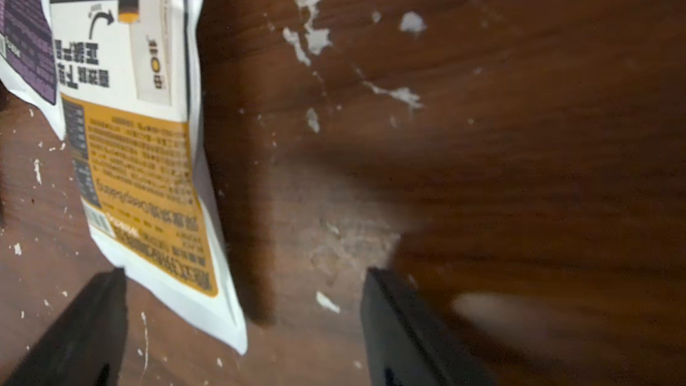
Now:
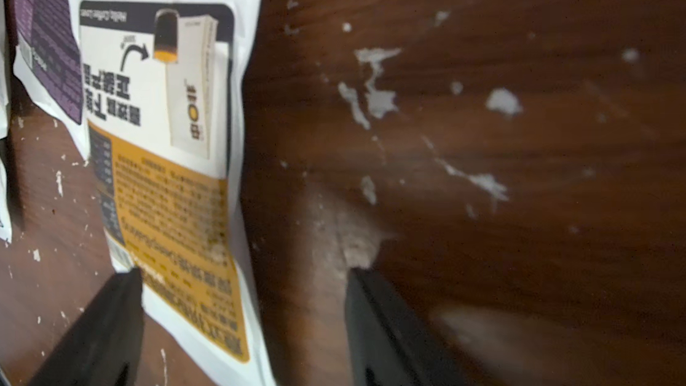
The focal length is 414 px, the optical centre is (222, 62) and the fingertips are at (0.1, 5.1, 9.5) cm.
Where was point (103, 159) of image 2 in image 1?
[77, 127]
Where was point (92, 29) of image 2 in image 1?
[61, 4]
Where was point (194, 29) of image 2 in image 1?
out of view
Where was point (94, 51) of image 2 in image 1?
[65, 25]
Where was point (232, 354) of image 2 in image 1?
[202, 291]
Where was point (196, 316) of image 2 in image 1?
[168, 261]
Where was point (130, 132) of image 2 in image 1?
[100, 94]
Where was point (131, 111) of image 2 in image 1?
[100, 75]
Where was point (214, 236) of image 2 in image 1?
[179, 177]
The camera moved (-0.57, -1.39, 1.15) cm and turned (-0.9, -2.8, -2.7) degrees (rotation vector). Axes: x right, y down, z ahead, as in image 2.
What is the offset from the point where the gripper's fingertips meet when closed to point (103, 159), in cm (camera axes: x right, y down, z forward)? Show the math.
In image 1: (77, 127)
Lens distortion: small
Corrected for the turn = (77, 127) rotated by (0.9, 2.8, 2.7) degrees = (97, 113)
Shift in y = 113 - 159 = -46 px
Pixels from centre = 113 - 62 = 51 px
Depth = (focal length * move down - pixels from centre * move ahead) / shift = (414 * (-1.39) - 51 * 1.15) / (-46) = (-575.46 - 58.65) / (-46) = -634.11 / (-46) = 13.8 cm
Right of the camera: about -4.0 cm
Down from the camera: about 3.0 cm
Offset = (right, down, depth) - fingertips = (-4.0, 3.0, 13.8) - (0.1, 5.1, 9.5) = (-4.1, -2.1, 4.3) cm
If I closed now, would that point be between the fingertips? no
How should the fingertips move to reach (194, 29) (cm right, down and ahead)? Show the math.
In image 1: out of view, so can't triangulate
Estimated depth: about 10.5 cm
Right of the camera = (x - centre x) * depth / focal length = (194 - 222) * 10.5 / 414 = -0.7 cm
Down from the camera = (y - centre y) * depth / focal length = (29 - 62) * 10.5 / 414 = -0.8 cm
Offset = (right, down, depth) - fingertips = (-0.7, -0.8, 10.5) - (0.1, 5.1, 9.5) = (-0.8, -5.9, 1.0) cm
If I closed now, would that point be between the fingertips? no
